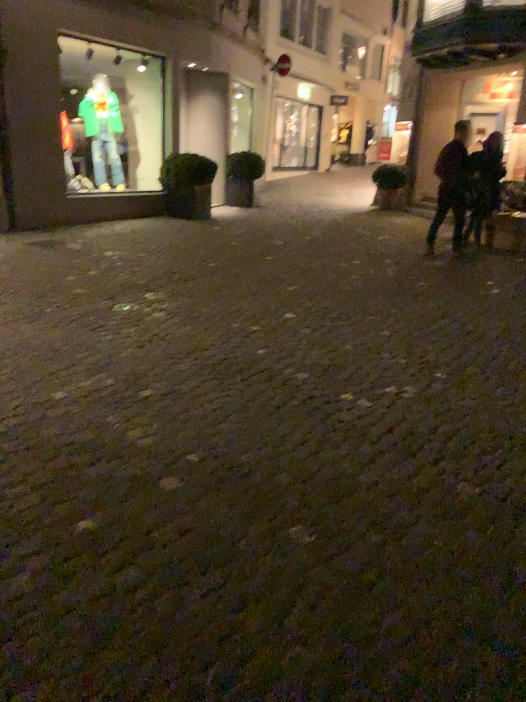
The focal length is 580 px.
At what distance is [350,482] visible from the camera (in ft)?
8.11

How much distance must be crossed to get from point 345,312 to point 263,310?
0.71m

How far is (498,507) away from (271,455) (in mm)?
972

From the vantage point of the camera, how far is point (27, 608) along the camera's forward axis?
170 cm

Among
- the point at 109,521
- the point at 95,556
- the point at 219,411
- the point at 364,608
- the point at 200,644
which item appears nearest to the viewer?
the point at 200,644

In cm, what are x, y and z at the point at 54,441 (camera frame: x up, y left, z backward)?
(-45, 94, -265)

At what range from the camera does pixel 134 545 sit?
6.52 ft

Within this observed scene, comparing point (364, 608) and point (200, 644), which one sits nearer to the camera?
point (200, 644)

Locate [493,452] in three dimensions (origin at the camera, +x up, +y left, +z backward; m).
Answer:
(-0.52, -1.10, -2.76)

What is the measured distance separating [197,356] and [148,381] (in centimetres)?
50

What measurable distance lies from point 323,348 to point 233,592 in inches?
98.6

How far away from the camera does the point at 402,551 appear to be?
6.78 ft

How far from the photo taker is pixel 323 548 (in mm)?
2045

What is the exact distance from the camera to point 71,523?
209cm

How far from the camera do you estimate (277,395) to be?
10.9 feet

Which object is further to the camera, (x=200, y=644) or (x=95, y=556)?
(x=95, y=556)

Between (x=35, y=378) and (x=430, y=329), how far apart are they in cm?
307

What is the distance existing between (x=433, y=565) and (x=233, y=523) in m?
0.72

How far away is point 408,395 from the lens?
3.47 metres

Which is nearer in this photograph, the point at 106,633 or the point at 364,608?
the point at 106,633

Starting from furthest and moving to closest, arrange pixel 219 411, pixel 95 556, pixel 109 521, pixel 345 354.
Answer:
1. pixel 345 354
2. pixel 219 411
3. pixel 109 521
4. pixel 95 556

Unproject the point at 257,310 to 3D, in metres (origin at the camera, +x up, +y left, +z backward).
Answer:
(0.28, 0.04, -4.78)

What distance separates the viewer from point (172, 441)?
2707 mm
